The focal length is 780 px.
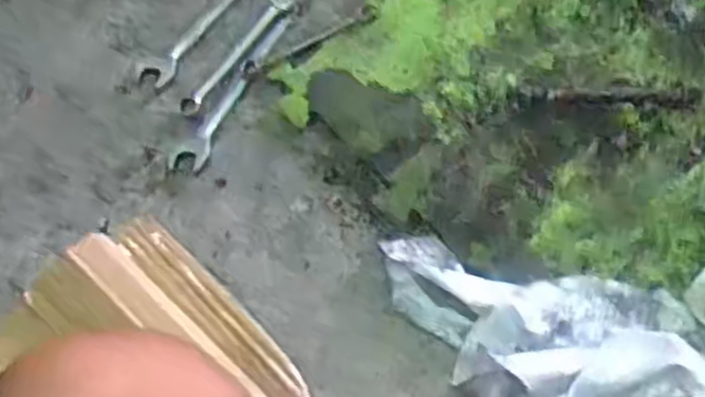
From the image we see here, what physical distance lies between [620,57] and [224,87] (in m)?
0.328

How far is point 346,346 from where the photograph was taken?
568mm

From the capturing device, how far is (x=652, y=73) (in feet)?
2.050

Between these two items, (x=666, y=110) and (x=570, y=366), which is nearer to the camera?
(x=570, y=366)

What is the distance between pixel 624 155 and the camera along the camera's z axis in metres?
0.599

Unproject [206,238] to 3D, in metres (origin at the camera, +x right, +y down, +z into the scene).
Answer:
(-0.111, 0.031, 0.604)

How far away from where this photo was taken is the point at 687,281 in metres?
0.553

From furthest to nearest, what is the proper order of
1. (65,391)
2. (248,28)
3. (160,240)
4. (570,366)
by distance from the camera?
(248,28), (160,240), (570,366), (65,391)

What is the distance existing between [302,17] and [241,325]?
0.273m

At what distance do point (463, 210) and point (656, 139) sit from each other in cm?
16.4

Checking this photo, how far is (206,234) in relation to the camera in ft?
1.988

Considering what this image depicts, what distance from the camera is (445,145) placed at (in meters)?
0.615

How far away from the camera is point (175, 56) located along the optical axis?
0.672m

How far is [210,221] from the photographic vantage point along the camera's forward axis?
0.612m

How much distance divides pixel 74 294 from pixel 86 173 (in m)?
0.129

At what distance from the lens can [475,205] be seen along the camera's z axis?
597 millimetres

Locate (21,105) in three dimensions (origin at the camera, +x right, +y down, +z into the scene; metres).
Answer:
(-0.268, -0.075, 0.656)

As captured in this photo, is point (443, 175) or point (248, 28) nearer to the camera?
point (443, 175)

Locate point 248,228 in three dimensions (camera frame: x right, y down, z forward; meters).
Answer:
(-0.080, 0.023, 0.612)

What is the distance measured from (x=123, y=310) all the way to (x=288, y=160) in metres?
0.176

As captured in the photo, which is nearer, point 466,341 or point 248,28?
point 466,341

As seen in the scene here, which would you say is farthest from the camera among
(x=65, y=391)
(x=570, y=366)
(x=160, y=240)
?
(x=160, y=240)

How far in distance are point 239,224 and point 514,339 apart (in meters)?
0.228
